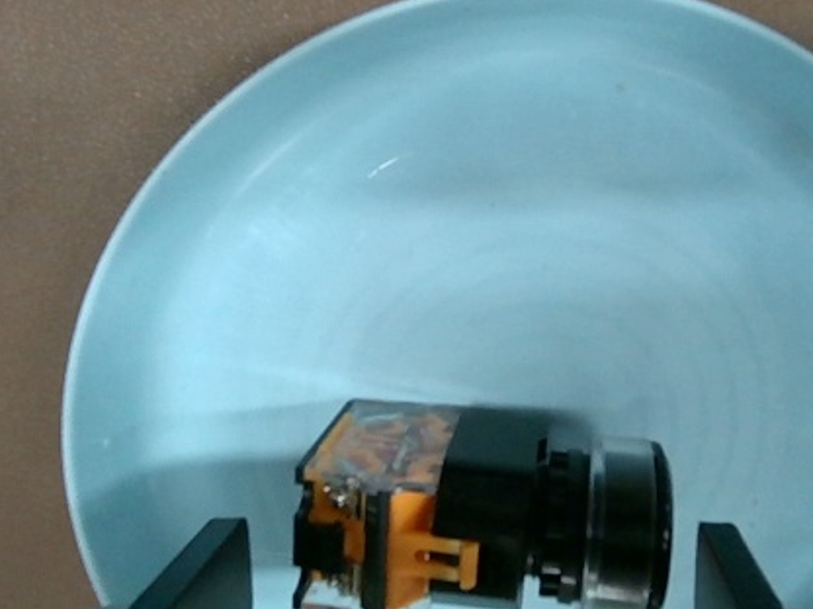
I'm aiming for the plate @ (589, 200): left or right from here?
right
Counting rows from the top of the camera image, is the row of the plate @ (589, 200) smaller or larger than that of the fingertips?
smaller
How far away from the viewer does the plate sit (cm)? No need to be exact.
15
